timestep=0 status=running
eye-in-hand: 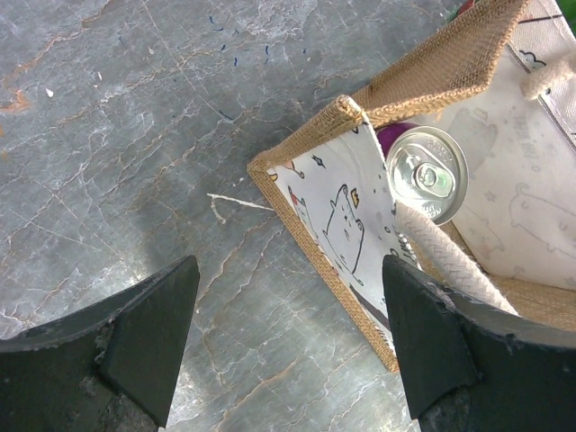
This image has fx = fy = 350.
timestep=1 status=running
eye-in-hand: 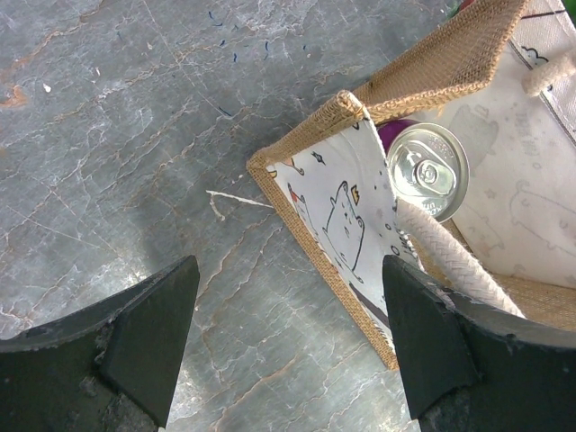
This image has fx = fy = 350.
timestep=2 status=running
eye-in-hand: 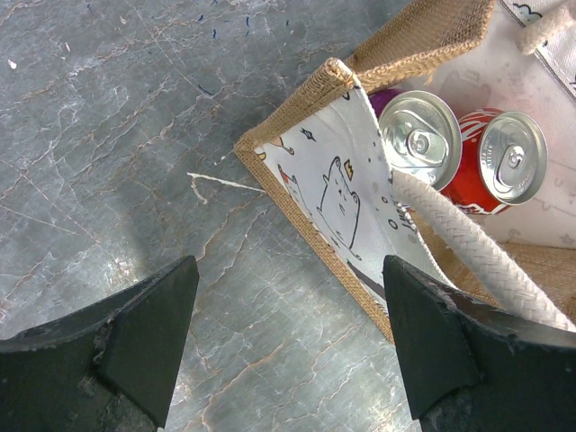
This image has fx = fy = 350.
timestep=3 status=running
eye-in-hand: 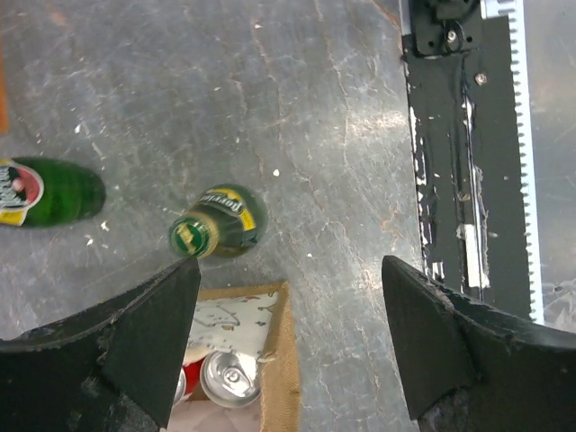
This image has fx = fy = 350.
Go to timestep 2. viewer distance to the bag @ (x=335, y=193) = 6.9 inches
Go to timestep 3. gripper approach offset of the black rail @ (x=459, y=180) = 7.5 inches
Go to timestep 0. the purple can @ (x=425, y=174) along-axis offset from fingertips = 2.1 inches
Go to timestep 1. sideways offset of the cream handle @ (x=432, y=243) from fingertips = 1.9 inches right
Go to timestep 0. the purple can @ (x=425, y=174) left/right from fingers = 2.8 inches right
